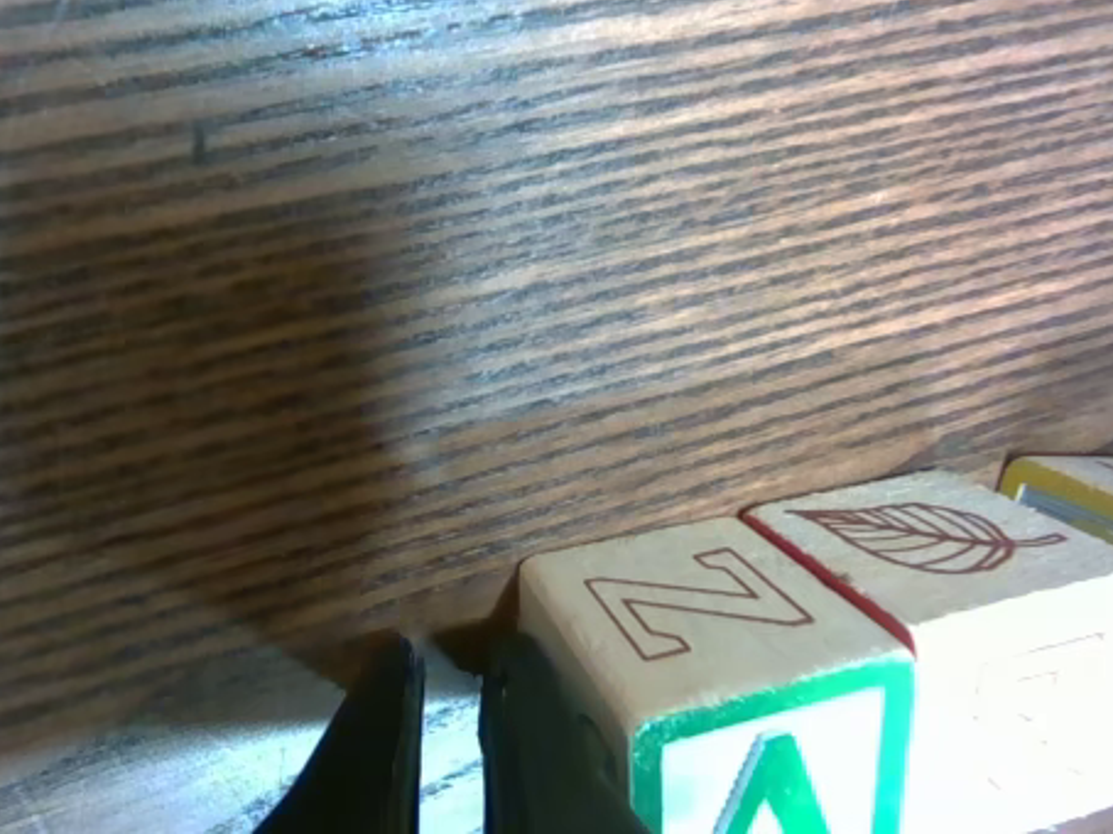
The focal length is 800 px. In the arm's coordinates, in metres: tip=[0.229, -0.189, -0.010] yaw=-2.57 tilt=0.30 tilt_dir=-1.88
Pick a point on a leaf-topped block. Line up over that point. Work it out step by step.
Leaf-topped block: at (1023, 612)
Going straight down, the gripper lands at: (431, 665)
Offset right in the image ≈ 0.052 m
Offset up in the image ≈ 0.018 m
Image right, in the arm's axes = (cos(yaw), sin(yaw)) = (cos(-2.57), sin(-2.57)) = (-0.841, -0.541)
Image up, in the arm's axes = (-sin(yaw), cos(yaw)) = (0.541, -0.841)
Move = offset right · image right + offset up · image up = 0.052 · (-0.841, -0.541) + 0.018 · (0.541, -0.841) = (-0.034, -0.043) m
Goal = tip + move = (0.229, -0.189) + (-0.034, -0.043) = (0.195, -0.232) m
Distance to move = √((-0.034)² + (-0.043)²) = 0.055 m
Lined up before moving (within 0.02 m)? 0.055 ≥ 0.02, so no
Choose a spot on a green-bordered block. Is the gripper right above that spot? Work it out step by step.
Green-bordered block: at (736, 675)
Going straight down, the gripper lands at: (431, 665)
Offset right in the image ≈ 0.022 m
Offset up in the image ≈ 0.014 m
Image right, in the arm's axes = (cos(yaw), sin(yaw)) = (cos(-2.57), sin(-2.57)) = (-0.841, -0.541)
Image up, in the arm's axes = (-sin(yaw), cos(yaw)) = (0.541, -0.841)
Move = offset right · image right + offset up · image up = 0.022 · (-0.841, -0.541) + 0.014 · (0.541, -0.841) = (-0.011, -0.024) m
Goal = tip + move = (0.229, -0.189) + (-0.011, -0.024) = (0.218, -0.213) m
Distance to move = √((-0.011)² + (-0.024)²) = 0.026 m
Lined up (within 0.02 m)? 0.026 ≥ 0.02, so no
